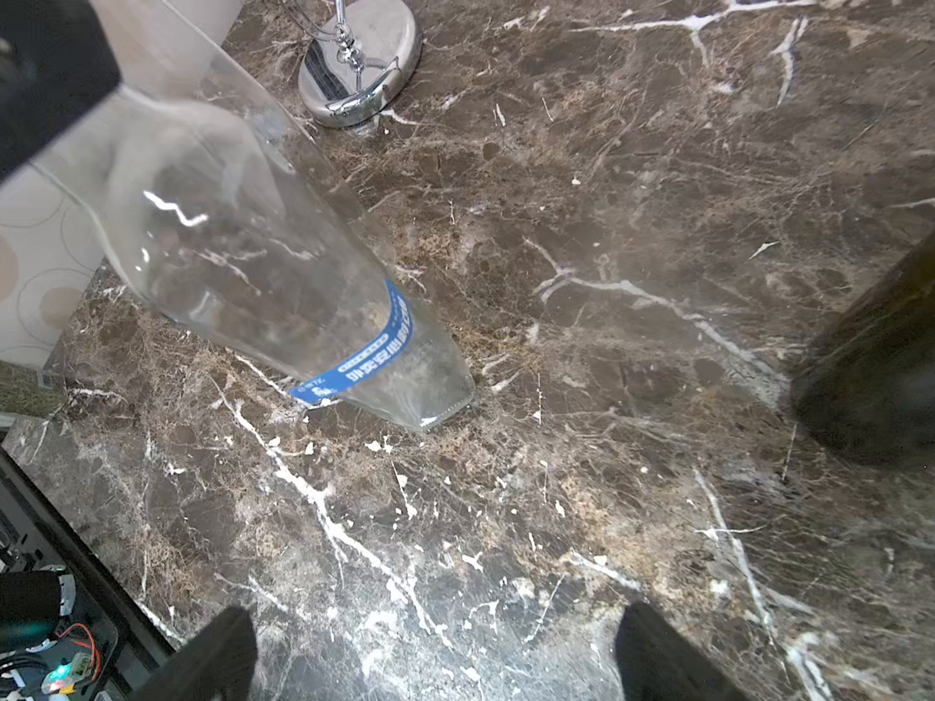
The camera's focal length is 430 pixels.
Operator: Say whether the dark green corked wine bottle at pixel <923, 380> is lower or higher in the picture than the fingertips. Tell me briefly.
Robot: In the picture, the dark green corked wine bottle at pixel <923, 380> appears higher than the fingertips.
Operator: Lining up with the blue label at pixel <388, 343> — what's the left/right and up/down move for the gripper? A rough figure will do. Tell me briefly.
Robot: You'd go 2 cm to the left and 2 cm up.
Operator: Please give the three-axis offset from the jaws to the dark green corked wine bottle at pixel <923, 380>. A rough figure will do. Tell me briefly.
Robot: Should be 17 cm to the right, 2 cm up and 8 cm forward.
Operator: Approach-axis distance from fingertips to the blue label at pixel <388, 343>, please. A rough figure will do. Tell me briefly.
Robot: The blue label at pixel <388, 343>: 11 cm.
